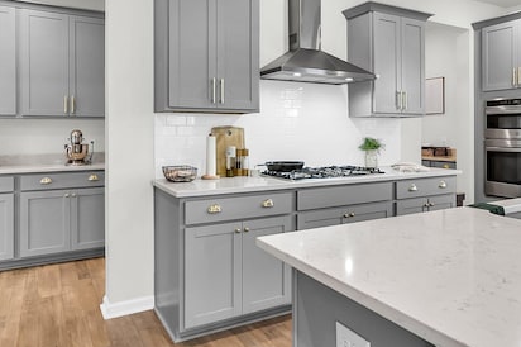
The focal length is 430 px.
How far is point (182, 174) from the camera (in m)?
2.916
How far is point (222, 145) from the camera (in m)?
3.314
